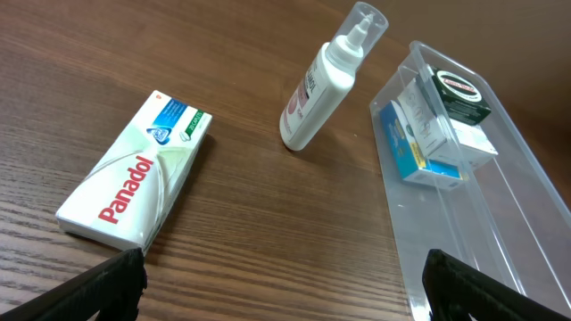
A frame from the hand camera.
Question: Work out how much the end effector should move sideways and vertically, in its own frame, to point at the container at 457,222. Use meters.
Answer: 0.135 meters to the right and 0.071 meters down

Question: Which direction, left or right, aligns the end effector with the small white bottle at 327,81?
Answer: Right

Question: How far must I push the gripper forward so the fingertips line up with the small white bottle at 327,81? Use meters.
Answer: 0.166 meters

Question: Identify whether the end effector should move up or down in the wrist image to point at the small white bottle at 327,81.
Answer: Up

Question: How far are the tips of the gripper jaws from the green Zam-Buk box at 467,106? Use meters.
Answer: 0.309 meters

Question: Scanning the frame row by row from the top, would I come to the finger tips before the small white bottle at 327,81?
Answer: No

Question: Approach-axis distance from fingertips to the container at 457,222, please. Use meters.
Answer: 0.112 meters

